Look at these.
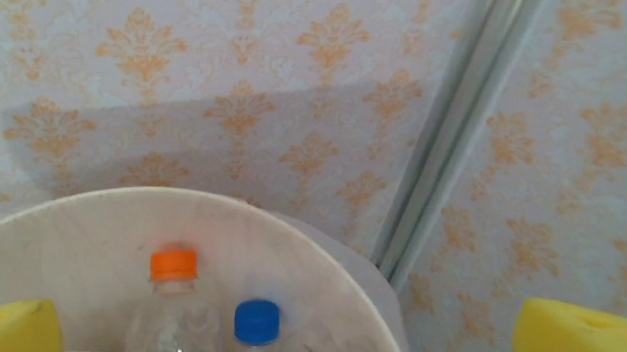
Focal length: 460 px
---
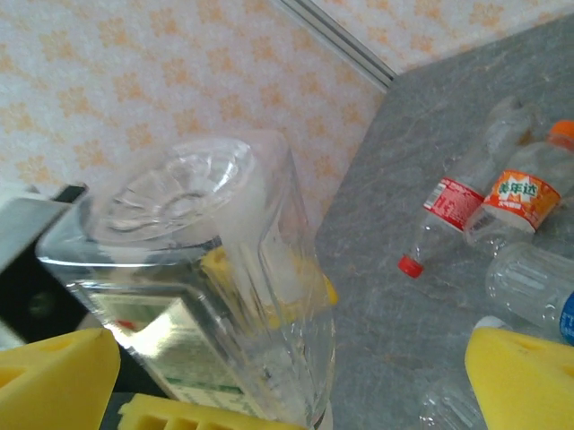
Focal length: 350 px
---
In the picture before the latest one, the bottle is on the left.
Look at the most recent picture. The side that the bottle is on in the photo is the right.
